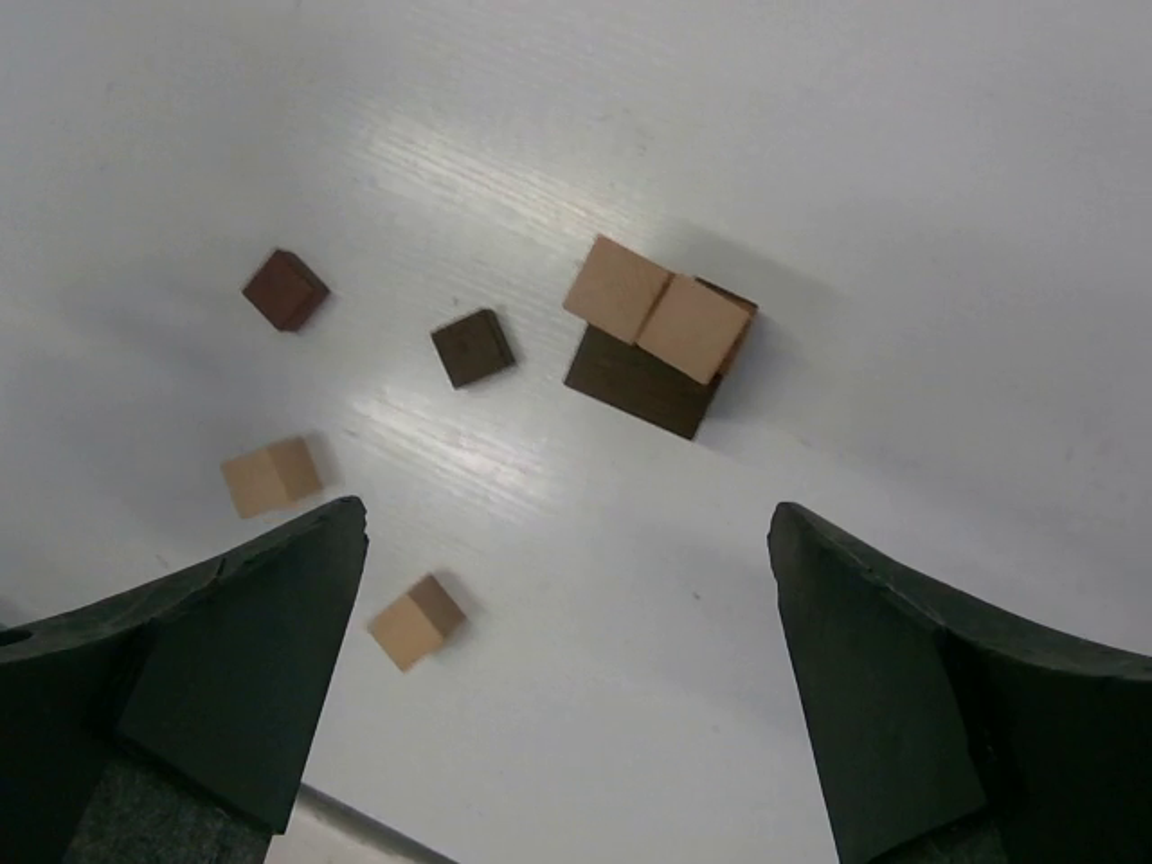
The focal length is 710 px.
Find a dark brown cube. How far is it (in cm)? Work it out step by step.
Location: (285, 288)
Edges: (261, 266), (310, 316)
Apparent span = √((310 − 261)² + (316 − 266)²) = 70 px
Real span ≈ 3.3 cm
Distance from the camera = focal length × real span ÷ apparent span = 710 × 3.3 ÷ 70 = 33.5 cm
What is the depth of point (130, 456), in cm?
38.3
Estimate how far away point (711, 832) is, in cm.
35.4
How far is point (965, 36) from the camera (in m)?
0.292
